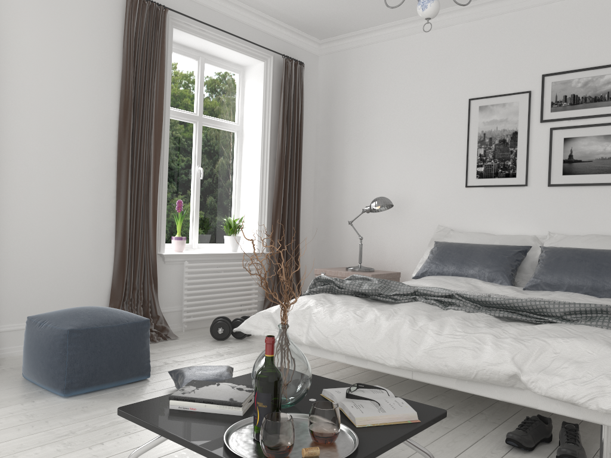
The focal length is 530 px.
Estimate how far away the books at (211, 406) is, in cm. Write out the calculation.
Opposite edges: (169, 407), (251, 404)
Physical size ≈ 29.0 cm
Size in the image = sqrt((251 - 169)^2 + (407 - 404)^2) = 82 px
Distance from the camera = focal length * physical size / size in the image = 530 * 29.0 / 82 = 187.4 cm
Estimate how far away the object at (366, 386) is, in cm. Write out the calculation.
Opposite edges: (348, 387), (390, 396)
Physical size ≈ 15.2 cm
Size in the image = sqrt((390 - 348)^2 + (396 - 387)^2) = 43 px
Distance from the camera = focal length * physical size / size in the image = 530 * 15.2 / 43 = 187.3 cm
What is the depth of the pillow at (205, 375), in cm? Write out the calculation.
Opposite edges: (172, 380), (233, 368)
Physical size ≈ 34.0 cm
Size in the image = sqrt((233 - 172)^2 + (380 - 368)^2) = 62 px
Distance from the camera = focal length * physical size / size in the image = 530 * 34.0 / 62 = 290.6 cm
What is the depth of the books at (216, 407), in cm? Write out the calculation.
Opposite edges: (169, 408), (251, 404)
Physical size ≈ 28.7 cm
Size in the image = sqrt((251 - 169)^2 + (408 - 404)^2) = 82 px
Distance from the camera = focal length * physical size / size in the image = 530 * 28.7 / 82 = 185.5 cm
